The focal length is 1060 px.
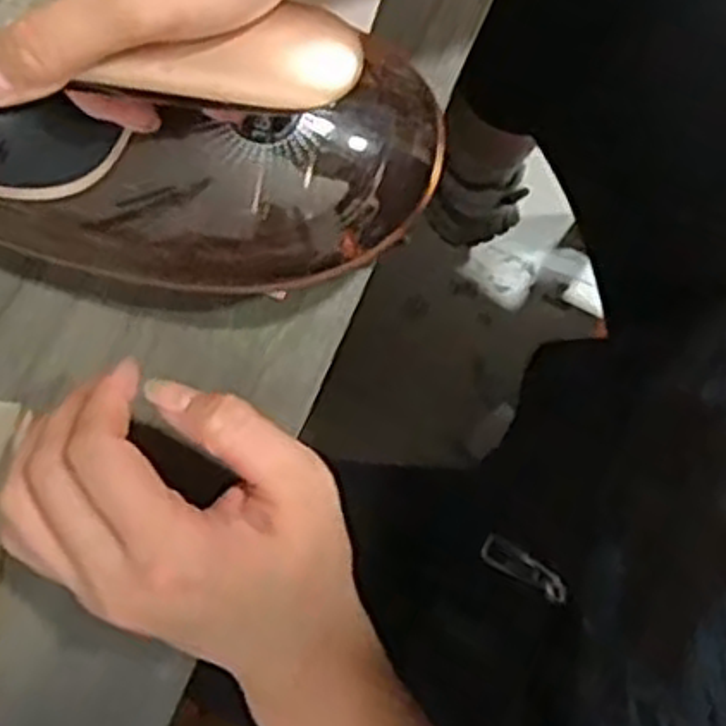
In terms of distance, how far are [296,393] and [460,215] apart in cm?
58.4

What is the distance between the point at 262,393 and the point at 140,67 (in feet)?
0.528

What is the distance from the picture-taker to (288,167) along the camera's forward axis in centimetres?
37.6

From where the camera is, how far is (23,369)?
0.419 meters

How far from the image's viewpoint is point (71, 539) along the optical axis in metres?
0.341

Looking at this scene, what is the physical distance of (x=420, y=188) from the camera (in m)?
0.390

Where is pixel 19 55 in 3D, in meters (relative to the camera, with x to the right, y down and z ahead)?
(-0.095, -0.085, 0.282)

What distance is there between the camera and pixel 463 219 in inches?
38.53

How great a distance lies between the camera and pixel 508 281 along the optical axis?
1.154 meters

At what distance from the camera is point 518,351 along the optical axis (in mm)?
1139

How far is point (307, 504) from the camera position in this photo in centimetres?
35.8

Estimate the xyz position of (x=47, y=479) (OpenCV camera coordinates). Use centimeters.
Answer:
(-10.1, 3.6, 34.5)

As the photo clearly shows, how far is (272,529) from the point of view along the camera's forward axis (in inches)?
13.91

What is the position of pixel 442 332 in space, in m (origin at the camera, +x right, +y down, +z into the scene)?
(0.084, -0.036, 1.130)
